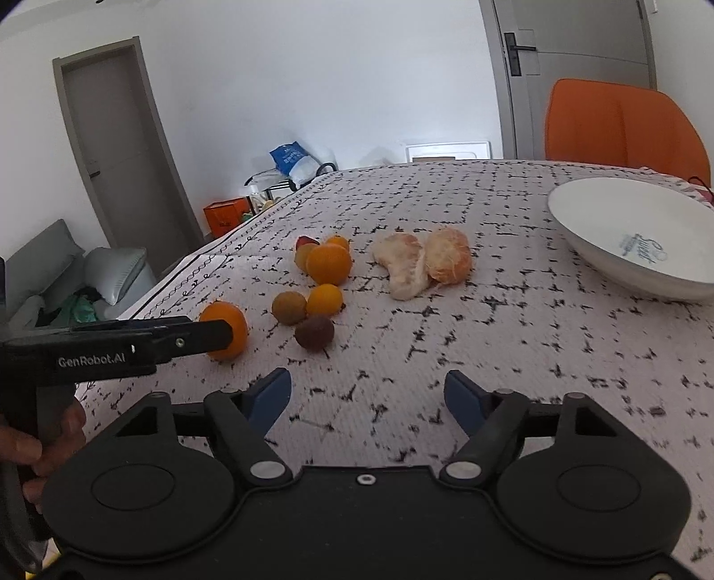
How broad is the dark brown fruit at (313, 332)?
About 0.026 m

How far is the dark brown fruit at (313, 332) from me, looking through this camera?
About 0.211 m

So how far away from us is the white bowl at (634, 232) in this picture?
About 0.241 m

